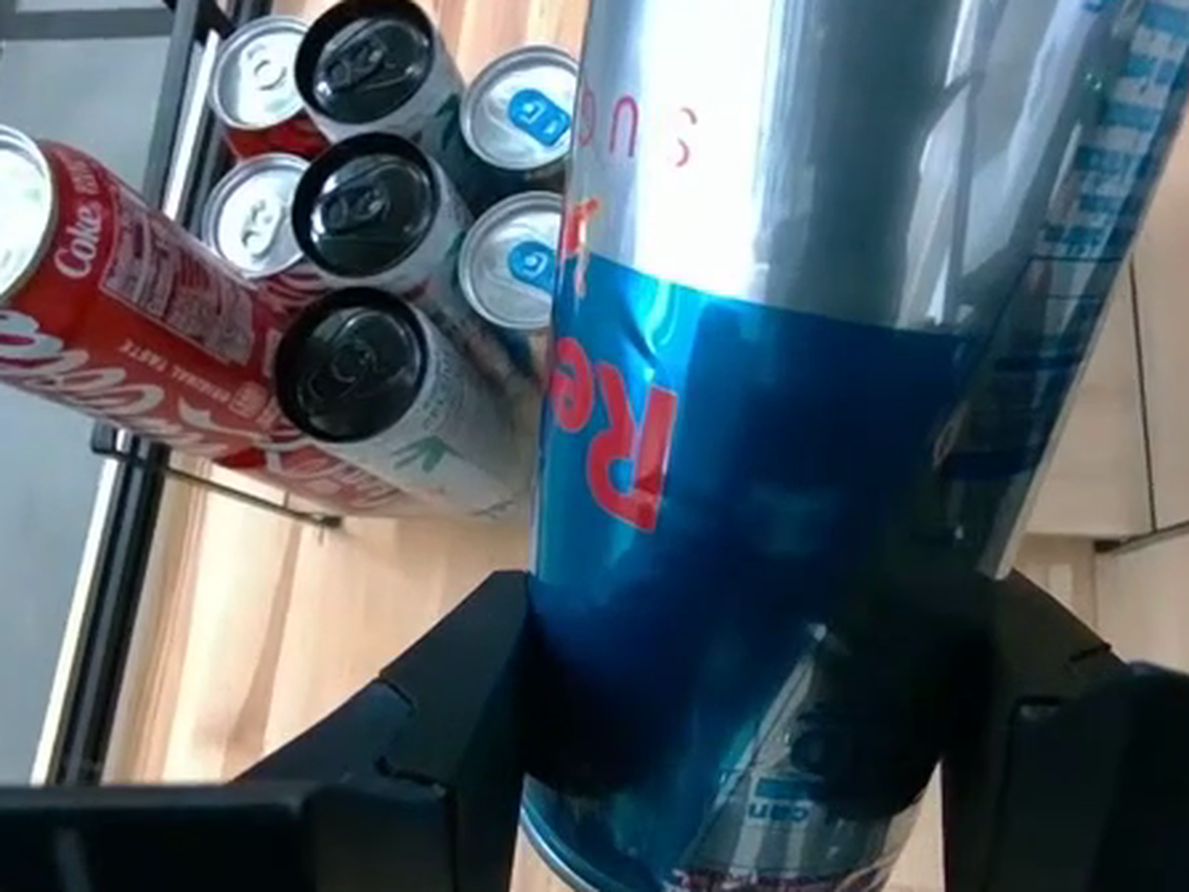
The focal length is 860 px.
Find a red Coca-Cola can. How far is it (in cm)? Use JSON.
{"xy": [54, 285], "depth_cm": 20.9}
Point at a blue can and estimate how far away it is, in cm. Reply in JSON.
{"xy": [832, 123], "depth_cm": 6.0}
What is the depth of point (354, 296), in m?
0.285
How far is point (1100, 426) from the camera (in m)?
0.377
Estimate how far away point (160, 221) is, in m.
0.238
